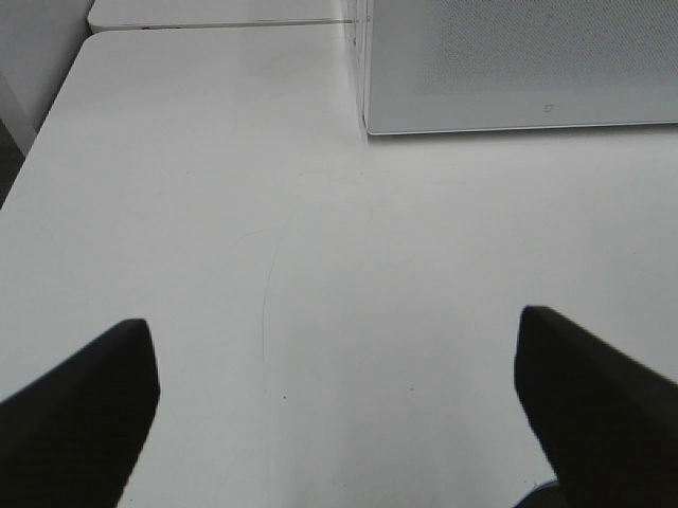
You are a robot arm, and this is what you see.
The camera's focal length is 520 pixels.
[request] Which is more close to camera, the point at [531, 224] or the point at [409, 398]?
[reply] The point at [409, 398].
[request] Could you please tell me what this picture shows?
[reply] It shows a mostly bare white surface with a grey, microwave-like appliance at the upper right and two dark gripper fingers at the bottom corners.
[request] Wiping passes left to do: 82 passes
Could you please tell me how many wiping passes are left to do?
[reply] There are 82 wiping passes left to do.
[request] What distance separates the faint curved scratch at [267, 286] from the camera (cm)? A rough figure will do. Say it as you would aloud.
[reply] Forty-three centimetres.
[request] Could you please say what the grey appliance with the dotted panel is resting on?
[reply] The white surface
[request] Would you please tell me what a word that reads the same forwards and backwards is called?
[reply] A palindrome
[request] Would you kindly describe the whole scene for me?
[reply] A smooth, pale surface with a few faint marks fills most of the view. A grey appliance with a finely dotted front panel stands at the top right, and part of a white panel runs along the top left. Dark, blurry gripper fingers reach in from the lower left and lower right.
